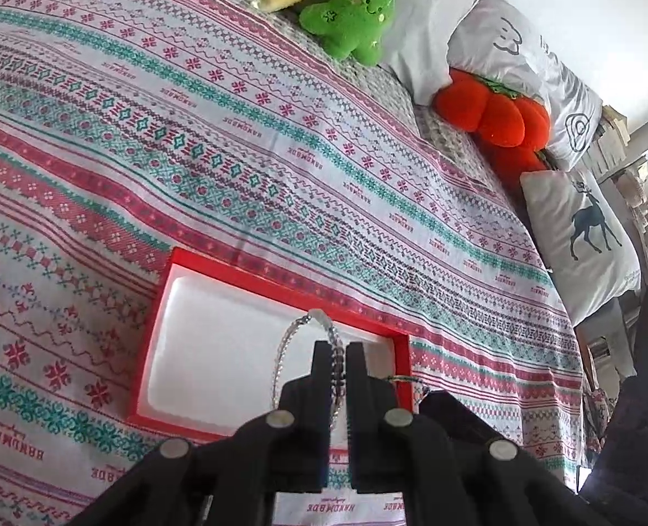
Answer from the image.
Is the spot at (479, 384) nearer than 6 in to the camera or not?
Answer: No
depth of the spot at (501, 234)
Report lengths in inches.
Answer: About 18.6 in
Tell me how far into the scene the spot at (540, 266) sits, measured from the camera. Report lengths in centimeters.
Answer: About 46.4 cm
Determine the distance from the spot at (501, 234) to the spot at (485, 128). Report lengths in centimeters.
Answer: About 34.6 cm
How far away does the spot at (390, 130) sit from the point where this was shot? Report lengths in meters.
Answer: About 0.421 m
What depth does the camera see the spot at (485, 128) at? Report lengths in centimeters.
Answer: About 67.3 cm
